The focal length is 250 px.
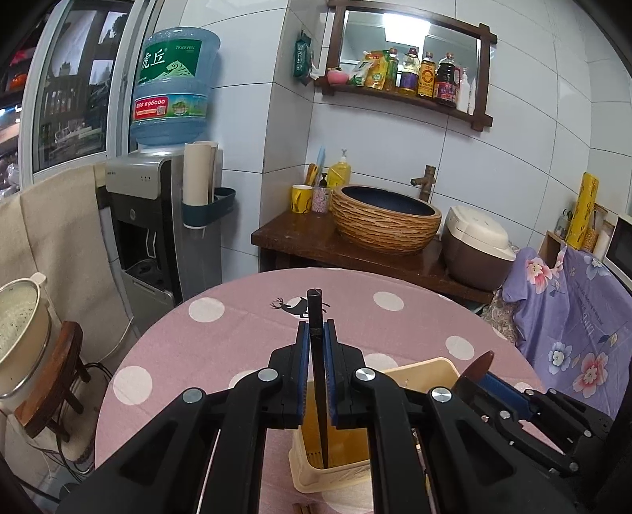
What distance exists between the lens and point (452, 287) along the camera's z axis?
628mm

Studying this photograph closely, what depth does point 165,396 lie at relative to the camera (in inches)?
9.72

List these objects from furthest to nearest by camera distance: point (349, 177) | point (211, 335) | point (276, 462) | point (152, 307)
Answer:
point (349, 177), point (152, 307), point (211, 335), point (276, 462)

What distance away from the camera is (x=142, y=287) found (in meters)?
0.694

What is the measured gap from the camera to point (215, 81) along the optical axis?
0.624 m

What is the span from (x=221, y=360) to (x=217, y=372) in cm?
2.4

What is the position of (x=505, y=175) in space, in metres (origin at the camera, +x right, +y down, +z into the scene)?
(0.853, -0.380, 0.819)

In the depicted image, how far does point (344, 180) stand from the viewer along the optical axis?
3.271 ft

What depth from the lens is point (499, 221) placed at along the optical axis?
3.000ft

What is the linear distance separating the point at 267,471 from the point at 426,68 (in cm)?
120.4

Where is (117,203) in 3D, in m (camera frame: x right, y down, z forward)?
(-0.639, -0.178, 0.584)

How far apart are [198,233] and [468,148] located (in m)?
1.094

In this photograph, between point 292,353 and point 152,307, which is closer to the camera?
point 292,353

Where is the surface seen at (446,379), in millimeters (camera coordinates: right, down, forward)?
(117, 109, 178)

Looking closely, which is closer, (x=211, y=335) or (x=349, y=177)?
(x=211, y=335)

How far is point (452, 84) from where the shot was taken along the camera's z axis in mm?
654

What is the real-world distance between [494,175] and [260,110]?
3.246 feet

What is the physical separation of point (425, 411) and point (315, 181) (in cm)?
103.8

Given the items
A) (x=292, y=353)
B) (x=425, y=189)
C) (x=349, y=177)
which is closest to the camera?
(x=292, y=353)

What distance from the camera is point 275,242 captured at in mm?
740

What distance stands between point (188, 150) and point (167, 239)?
0.252m

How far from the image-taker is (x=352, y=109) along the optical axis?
36.05 inches

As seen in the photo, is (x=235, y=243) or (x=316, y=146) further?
(x=316, y=146)
